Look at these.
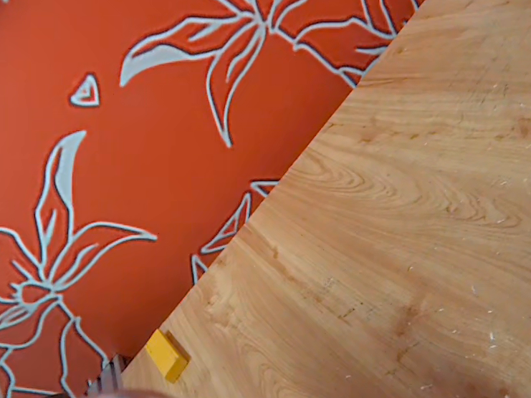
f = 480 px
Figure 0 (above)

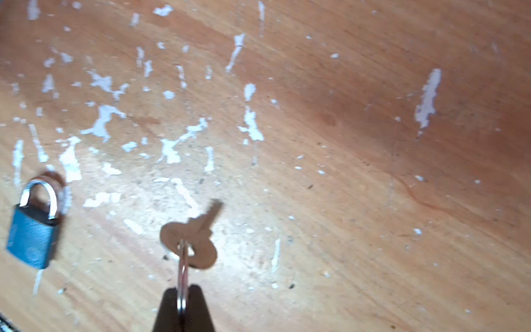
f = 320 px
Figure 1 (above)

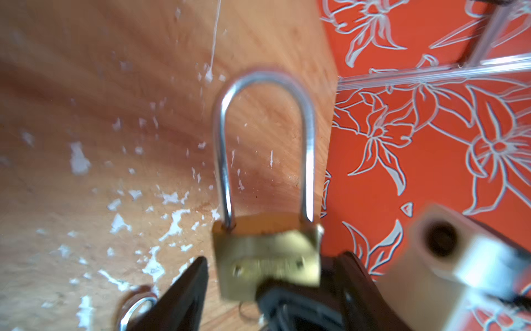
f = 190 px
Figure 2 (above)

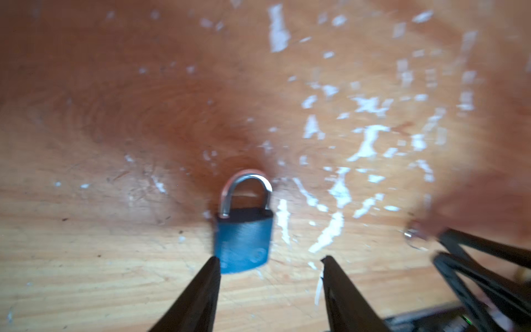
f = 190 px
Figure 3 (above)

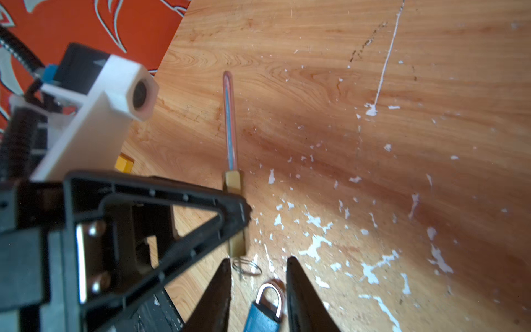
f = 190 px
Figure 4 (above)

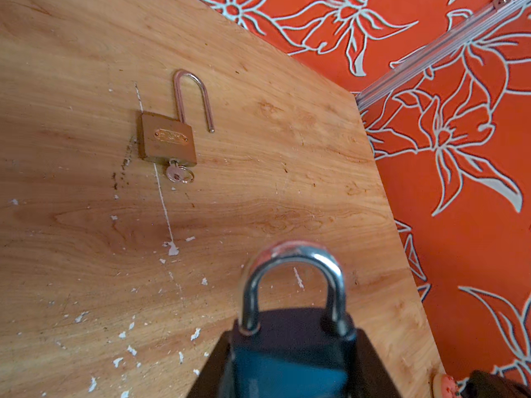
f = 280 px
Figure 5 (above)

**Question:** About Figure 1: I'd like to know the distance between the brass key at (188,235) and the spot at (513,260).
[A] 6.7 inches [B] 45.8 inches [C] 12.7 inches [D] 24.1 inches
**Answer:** A

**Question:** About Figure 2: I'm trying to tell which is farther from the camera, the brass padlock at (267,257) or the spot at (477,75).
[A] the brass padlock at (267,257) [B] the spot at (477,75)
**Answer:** B

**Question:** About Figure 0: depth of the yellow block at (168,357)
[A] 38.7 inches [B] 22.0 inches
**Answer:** B

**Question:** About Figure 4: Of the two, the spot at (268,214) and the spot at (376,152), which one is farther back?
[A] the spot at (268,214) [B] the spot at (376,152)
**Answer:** A

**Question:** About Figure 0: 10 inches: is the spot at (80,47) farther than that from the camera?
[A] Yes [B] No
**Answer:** A

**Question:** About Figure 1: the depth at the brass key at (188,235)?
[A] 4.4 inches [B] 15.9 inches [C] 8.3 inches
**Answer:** C

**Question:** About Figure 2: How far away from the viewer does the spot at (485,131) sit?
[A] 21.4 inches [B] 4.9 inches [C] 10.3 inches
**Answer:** A

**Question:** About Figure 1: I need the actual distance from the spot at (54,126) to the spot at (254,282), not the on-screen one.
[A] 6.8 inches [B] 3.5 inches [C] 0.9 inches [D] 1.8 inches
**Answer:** A

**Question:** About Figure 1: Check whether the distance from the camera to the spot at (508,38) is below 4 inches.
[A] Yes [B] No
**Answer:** B

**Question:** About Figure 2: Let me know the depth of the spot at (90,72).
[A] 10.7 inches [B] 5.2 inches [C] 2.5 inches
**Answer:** B

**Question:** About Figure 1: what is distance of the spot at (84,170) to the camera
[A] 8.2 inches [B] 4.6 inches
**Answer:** A

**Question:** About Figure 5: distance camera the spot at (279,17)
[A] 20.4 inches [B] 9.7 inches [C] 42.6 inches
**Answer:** A

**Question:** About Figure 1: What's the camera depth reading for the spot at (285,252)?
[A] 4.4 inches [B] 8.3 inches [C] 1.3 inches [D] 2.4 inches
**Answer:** B

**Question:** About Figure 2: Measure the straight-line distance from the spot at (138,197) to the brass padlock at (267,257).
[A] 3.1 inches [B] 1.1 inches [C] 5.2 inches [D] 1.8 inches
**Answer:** C

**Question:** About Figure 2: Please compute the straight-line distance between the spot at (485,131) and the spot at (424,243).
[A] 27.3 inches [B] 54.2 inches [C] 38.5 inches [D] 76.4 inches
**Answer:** A

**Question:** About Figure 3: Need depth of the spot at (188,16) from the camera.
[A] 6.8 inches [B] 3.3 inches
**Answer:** B

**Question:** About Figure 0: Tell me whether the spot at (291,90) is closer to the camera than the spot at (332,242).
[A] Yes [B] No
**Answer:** B

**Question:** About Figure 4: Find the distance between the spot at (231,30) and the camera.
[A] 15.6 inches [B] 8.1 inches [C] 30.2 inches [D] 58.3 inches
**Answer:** A

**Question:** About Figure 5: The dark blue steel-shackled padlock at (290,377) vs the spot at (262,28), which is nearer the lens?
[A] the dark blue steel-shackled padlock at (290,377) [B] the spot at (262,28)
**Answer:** A

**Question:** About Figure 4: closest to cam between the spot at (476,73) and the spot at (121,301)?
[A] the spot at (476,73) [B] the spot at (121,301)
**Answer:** B

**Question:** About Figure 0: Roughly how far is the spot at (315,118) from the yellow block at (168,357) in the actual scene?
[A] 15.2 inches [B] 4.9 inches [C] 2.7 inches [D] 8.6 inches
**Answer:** A

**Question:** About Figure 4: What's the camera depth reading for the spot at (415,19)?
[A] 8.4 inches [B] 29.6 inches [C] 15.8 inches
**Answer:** A

